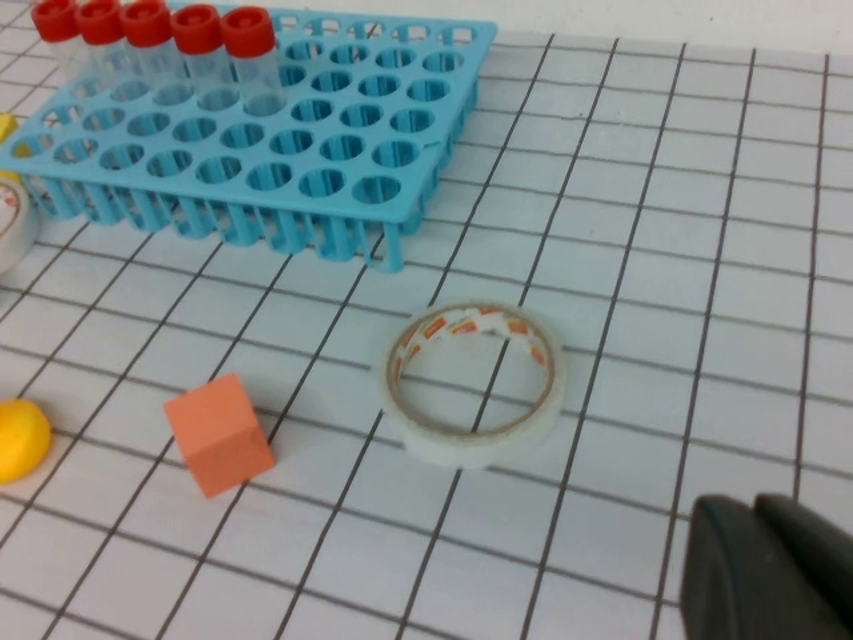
Q: Is the tape roll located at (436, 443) narrow enough for a parallel gripper with a 6 cm stroke?
A: no
Q: If the robot picked up the tape roll, which way would it have to carry it in the image to reach the red-capped test tube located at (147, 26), down or up?
A: up
Q: Does the red-capped test tube appear to the left or to the right of the tape roll in the frame?
A: left
